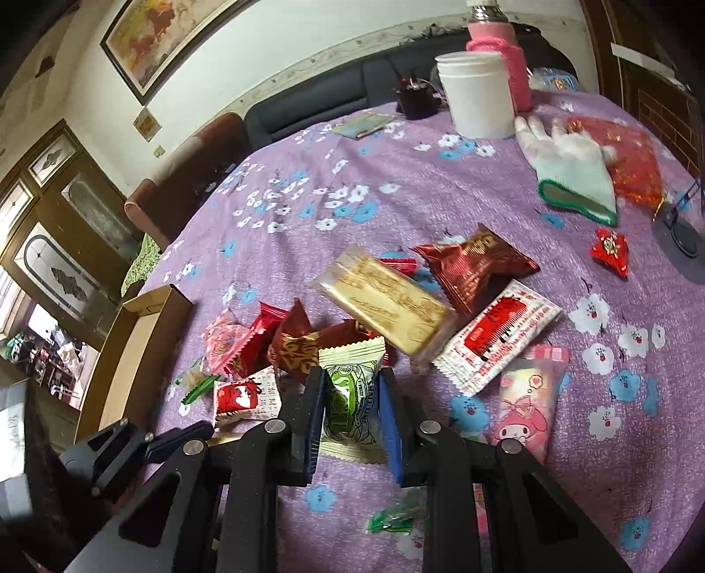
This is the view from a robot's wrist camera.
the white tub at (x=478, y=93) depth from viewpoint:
7.7 in
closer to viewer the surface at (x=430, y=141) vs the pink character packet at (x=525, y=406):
the pink character packet at (x=525, y=406)
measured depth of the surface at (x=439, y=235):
7.5 in
